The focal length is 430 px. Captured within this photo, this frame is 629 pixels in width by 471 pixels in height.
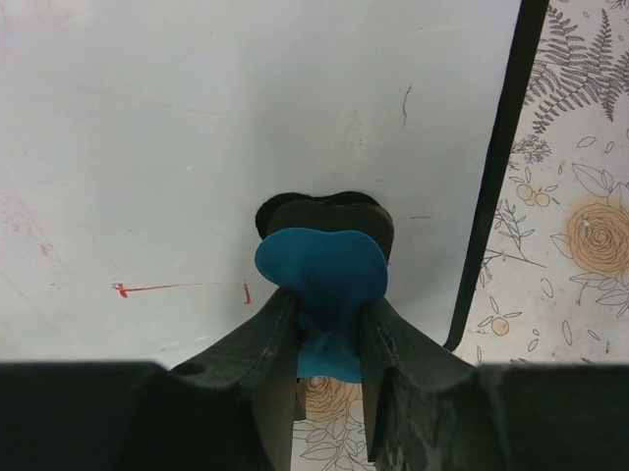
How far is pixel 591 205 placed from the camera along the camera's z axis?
9.04 inches

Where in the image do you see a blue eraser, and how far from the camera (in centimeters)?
(320,263), 11.8 centimeters

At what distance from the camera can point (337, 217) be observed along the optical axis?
0.118 metres

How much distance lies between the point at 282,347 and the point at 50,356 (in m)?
0.127

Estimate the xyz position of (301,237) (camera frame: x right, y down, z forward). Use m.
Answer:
(-0.003, 0.001, 0.116)

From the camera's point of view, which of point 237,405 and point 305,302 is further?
point 305,302

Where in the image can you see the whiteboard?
(157, 118)

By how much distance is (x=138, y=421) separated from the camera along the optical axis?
0.110 feet

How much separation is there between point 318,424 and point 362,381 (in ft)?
0.285

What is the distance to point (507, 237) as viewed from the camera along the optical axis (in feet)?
0.748

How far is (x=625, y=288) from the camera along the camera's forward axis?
21.7 cm

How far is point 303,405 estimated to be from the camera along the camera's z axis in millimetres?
212

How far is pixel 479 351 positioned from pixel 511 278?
0.142 ft

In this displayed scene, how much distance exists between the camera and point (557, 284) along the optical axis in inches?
8.67

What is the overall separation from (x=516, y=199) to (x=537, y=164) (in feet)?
0.083

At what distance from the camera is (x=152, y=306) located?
0.545 feet

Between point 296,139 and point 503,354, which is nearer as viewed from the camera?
point 296,139

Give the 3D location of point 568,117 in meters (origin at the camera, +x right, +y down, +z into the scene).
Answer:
(0.150, -0.070, 0.244)

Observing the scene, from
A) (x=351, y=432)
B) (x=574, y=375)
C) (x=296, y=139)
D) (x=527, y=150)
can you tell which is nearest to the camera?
(x=574, y=375)
